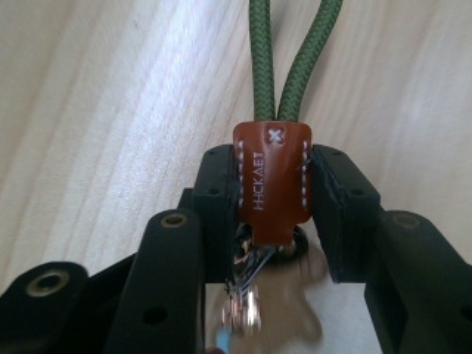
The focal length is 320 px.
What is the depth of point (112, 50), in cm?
12.7
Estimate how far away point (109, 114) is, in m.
0.126
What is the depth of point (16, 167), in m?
0.122
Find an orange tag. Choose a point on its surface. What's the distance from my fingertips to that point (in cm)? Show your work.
Where the fingertips would meet: at (266, 163), depth ≈ 10.8 cm
Orange tag: at (272, 143), depth ≈ 10.0 cm
Forward = object depth - fingertip depth = 10.0 - 10.8 = -0.8 cm
Right of the fingertips ≈ 0.1 cm
Down from the fingertips ≈ -0.6 cm
Straight-line distance = √(forward² + right² + down²) = √((-0.8)² + 0.1² + (-0.6)²) = 1.0 cm
